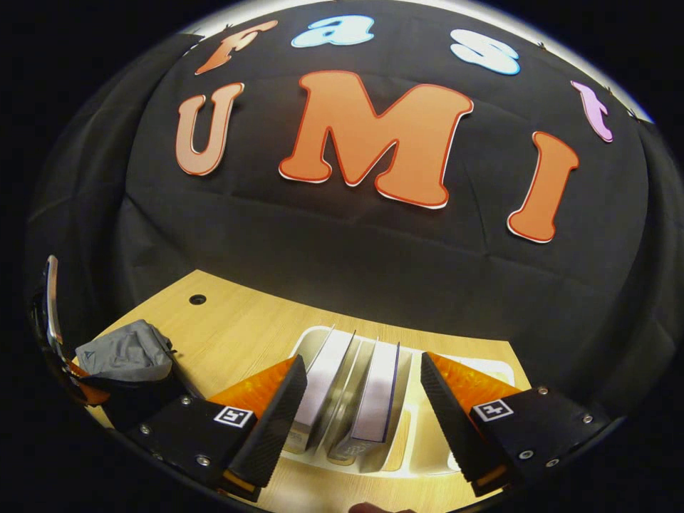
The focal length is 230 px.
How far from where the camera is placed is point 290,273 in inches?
23.52

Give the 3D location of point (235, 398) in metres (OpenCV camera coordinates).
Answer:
(-0.055, 0.079, 0.084)

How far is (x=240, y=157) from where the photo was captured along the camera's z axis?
1.535 feet

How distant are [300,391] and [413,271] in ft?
1.40

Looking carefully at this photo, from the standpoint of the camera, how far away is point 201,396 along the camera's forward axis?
284mm

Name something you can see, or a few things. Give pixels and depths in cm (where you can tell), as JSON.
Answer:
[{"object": "schoolbag", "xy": [126, 353]}, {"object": "bookshelf", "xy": [412, 442]}, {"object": "books", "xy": [376, 392], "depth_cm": 17.9}]

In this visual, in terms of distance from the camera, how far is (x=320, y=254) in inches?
21.38

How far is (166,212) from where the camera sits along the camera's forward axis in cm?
62.4

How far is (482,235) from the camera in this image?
1.348ft

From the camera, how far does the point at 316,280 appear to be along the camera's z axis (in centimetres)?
58.5

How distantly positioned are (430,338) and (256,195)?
59.8 cm

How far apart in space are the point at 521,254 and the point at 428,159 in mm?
316

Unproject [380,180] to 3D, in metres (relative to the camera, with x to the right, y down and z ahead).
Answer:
(0.074, -0.167, 0.417)

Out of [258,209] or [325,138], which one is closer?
[325,138]

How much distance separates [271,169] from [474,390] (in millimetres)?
539

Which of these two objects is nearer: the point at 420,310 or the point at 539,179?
the point at 539,179

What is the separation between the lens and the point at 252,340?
46.4 centimetres

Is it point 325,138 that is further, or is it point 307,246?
point 307,246
